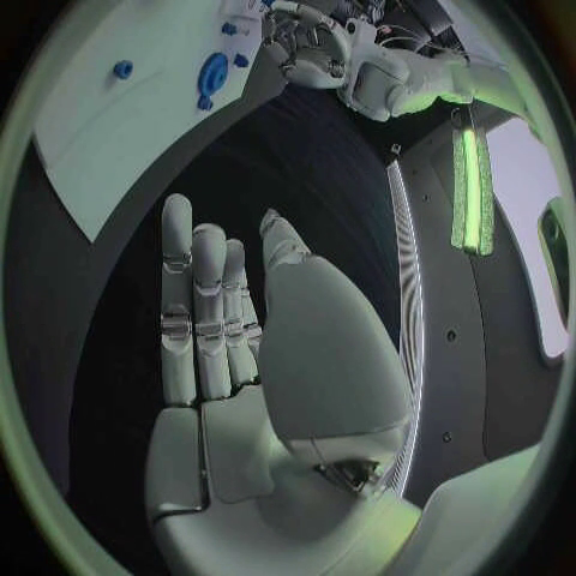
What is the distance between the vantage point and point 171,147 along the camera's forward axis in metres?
0.181

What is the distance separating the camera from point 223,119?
0.288 metres

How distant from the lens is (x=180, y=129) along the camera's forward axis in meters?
0.175
